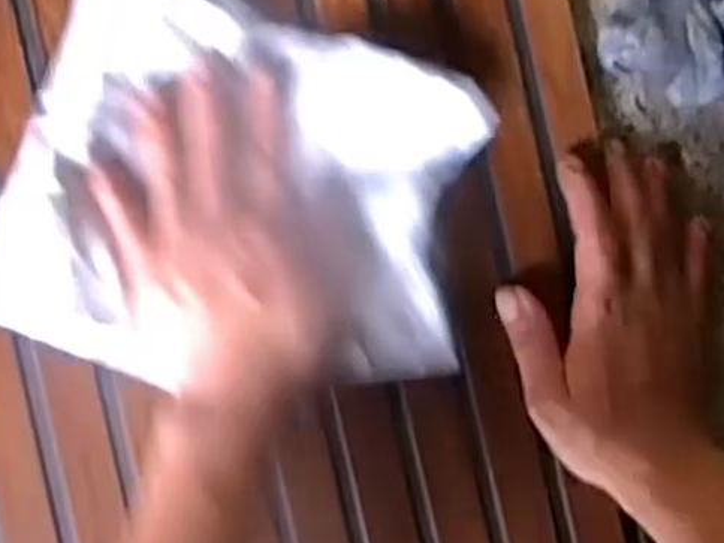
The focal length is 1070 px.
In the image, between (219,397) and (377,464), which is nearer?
(219,397)

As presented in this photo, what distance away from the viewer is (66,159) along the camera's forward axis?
0.474 meters

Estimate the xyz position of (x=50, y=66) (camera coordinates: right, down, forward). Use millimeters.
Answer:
(-141, -93, 487)

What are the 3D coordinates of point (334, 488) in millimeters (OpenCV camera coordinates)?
(-13, 100, 496)

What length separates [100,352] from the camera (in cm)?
49.0

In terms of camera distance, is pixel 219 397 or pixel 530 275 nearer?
pixel 219 397

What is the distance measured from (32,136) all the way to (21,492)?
16.0 cm

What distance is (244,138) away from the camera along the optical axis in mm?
482

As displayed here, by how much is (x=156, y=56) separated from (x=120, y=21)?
0.021 meters

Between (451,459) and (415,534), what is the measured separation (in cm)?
3.9

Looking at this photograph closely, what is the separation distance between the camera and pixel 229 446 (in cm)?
43.0

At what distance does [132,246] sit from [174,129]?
0.183 ft

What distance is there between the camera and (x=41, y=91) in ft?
1.584

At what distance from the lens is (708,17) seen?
0.493 meters

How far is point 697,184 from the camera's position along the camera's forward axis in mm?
520

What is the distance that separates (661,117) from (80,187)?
0.280 meters

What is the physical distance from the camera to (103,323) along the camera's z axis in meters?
0.481

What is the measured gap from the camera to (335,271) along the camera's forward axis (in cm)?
47.6

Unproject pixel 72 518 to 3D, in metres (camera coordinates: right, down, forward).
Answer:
(-0.131, 0.112, 0.493)

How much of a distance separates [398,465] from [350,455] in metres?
0.023
